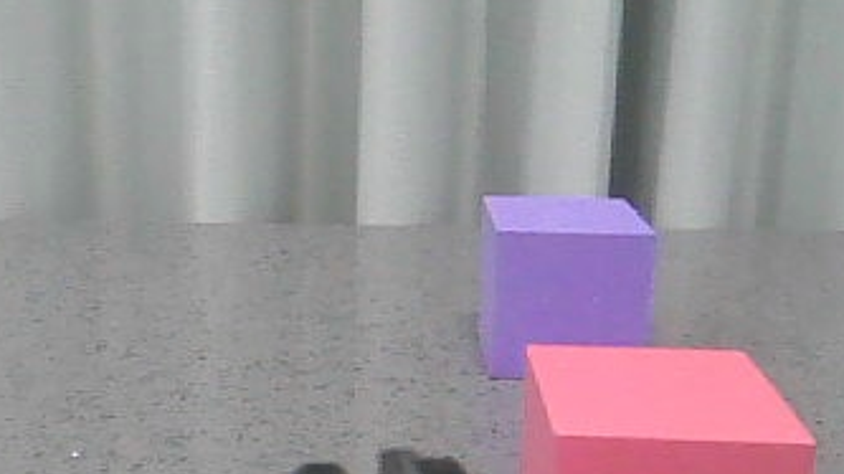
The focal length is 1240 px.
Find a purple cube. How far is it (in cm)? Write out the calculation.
Pixel: (569, 259)
Edge pixels: (482, 286), (652, 286)
Size in pixels = 652 − 482 = 170 px
Physical size ≈ 6.4 cm
Distance from the camera = focal length × physical size / size in pixels = 1240 × 6.4 / 170 = 46.7 cm
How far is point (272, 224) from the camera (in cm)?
71.2
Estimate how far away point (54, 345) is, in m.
0.508
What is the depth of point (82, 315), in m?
0.544
